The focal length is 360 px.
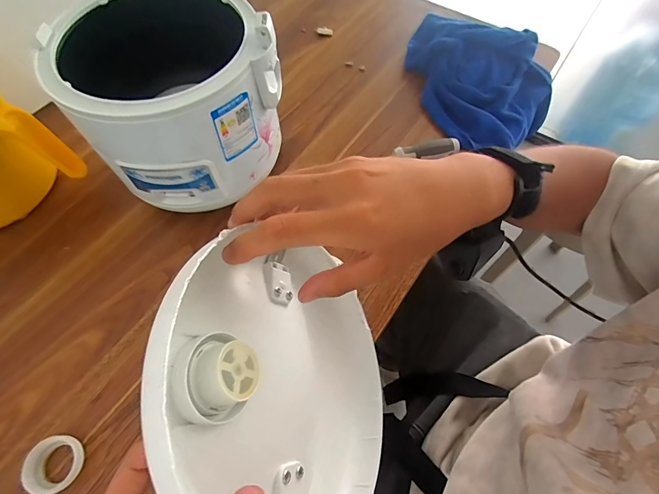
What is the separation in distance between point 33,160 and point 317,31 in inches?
18.98

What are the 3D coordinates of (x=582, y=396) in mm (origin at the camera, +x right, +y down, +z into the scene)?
(216, 127, 303)

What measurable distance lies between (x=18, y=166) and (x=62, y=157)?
0.143 feet

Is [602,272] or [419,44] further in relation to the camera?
[419,44]

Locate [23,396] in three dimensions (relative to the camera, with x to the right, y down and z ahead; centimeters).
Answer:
(-30.7, 15.0, 37.0)

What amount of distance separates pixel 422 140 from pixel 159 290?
0.41 metres

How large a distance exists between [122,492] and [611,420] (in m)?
0.31

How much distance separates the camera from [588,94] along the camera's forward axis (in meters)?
1.18

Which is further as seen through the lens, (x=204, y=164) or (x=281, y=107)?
(x=281, y=107)

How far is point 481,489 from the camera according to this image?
33.0cm

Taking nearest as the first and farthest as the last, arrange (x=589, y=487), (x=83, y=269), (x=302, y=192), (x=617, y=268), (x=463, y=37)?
(x=302, y=192)
(x=589, y=487)
(x=617, y=268)
(x=83, y=269)
(x=463, y=37)

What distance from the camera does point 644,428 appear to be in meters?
0.22

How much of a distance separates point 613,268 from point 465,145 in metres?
0.25

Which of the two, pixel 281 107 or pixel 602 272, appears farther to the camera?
pixel 281 107

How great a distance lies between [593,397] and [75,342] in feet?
1.63

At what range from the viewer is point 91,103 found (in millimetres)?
308

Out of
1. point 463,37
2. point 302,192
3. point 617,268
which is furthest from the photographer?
point 463,37

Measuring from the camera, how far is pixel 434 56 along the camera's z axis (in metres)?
0.54

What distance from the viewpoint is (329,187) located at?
205mm

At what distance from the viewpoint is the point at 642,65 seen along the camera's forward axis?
1.05m

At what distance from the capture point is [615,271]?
1.028ft

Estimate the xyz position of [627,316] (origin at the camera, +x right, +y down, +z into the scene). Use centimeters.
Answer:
(24.1, 5.6, 28.7)

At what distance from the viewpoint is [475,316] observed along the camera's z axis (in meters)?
0.51
